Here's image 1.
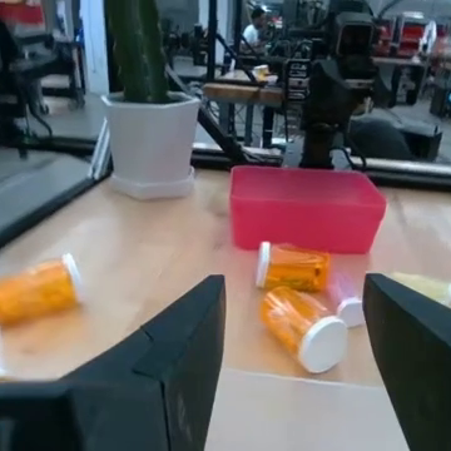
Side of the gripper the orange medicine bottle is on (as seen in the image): right
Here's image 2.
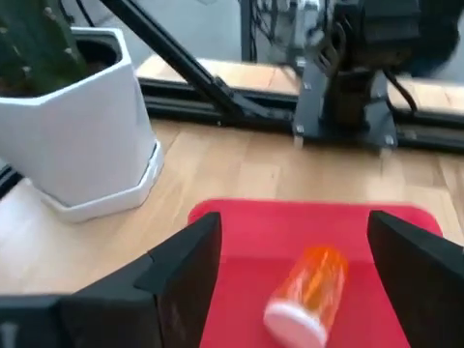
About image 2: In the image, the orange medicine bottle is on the right.
